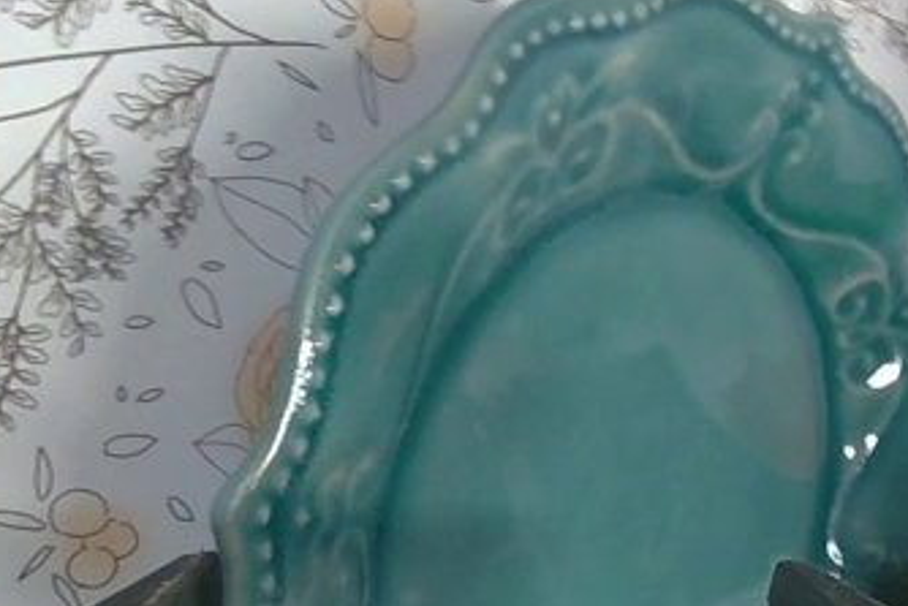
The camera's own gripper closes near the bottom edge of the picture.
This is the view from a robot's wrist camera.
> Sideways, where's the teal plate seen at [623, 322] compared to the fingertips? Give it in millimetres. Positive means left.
-21
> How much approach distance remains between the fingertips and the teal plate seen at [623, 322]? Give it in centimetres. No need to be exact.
6
